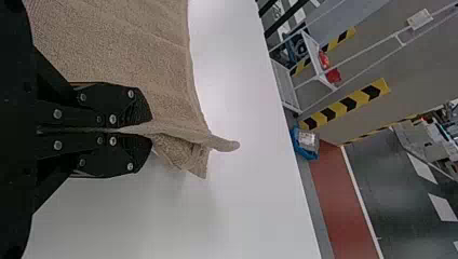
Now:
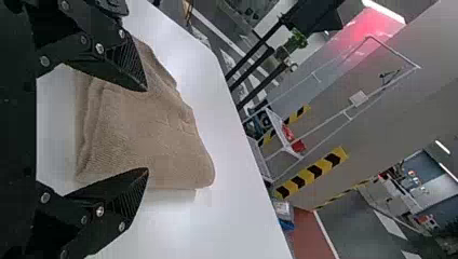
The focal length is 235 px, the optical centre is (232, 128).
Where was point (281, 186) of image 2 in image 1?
[309, 117]
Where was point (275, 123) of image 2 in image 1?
[312, 50]
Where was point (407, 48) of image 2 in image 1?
out of view
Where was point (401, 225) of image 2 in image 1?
[434, 170]
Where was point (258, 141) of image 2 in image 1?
[290, 70]
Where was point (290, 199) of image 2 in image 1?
[316, 131]
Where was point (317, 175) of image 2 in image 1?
[349, 108]
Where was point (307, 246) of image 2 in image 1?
[328, 177]
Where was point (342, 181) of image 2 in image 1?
[378, 118]
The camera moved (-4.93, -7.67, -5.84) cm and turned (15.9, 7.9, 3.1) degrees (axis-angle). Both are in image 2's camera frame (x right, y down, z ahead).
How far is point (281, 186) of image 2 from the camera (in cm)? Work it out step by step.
Same point in image 1: (309, 117)
Lens distortion: small
Corrected for the turn = (309, 117) rotated by (-15.9, -7.9, -3.1) degrees = (277, 179)
Shift in y = 179 - 186 = -7 px, too small to triangulate
Depth by eye: about 229.3 cm
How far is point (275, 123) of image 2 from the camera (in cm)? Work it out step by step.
Same point in image 1: (312, 50)
Lens distortion: small
Corrected for the turn = (312, 50) rotated by (-15.9, -7.9, -3.1) degrees = (272, 116)
Shift in y = 116 - 123 = -7 px, too small to triangulate
Depth by eye: about 219.9 cm
